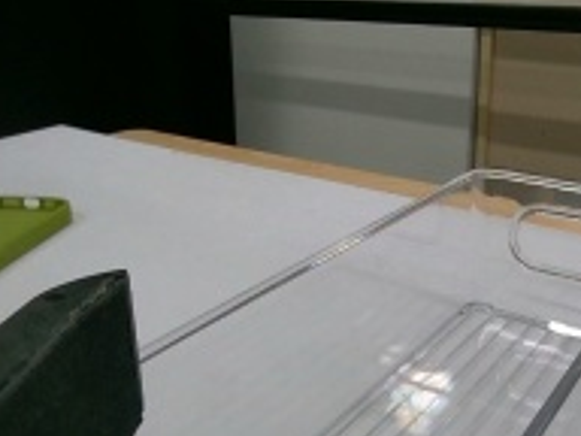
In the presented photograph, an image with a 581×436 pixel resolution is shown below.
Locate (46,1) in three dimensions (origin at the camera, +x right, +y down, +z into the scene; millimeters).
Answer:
(-546, -490, 1600)

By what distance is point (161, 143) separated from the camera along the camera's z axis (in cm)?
76.4

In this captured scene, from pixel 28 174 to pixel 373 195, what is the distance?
0.996 ft

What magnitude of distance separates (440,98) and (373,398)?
1400 millimetres

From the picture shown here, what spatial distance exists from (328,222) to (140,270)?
133 millimetres

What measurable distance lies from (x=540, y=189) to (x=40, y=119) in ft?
5.074

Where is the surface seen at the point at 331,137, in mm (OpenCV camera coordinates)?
(119, -219, 1828)

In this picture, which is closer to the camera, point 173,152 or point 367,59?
point 173,152

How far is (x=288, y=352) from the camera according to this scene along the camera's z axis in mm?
224

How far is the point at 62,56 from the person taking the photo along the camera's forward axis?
5.421 feet

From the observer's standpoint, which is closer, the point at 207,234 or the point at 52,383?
the point at 52,383

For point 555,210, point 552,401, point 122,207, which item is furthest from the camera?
point 122,207

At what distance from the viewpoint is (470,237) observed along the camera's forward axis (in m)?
0.316

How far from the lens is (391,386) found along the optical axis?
0.273 m

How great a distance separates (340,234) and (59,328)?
0.367 m

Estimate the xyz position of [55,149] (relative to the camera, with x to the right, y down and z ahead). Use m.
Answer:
(-0.226, -0.065, 0.679)

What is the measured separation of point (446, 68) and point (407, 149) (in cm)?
23.5

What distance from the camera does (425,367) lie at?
284 mm

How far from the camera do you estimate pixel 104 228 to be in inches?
18.50

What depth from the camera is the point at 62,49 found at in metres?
1.648

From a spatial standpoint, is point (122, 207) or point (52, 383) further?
point (122, 207)

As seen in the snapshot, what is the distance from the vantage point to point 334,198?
50.6 cm

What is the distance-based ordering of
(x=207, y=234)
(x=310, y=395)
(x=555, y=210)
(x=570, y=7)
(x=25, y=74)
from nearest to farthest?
(x=310, y=395) < (x=555, y=210) < (x=207, y=234) < (x=570, y=7) < (x=25, y=74)
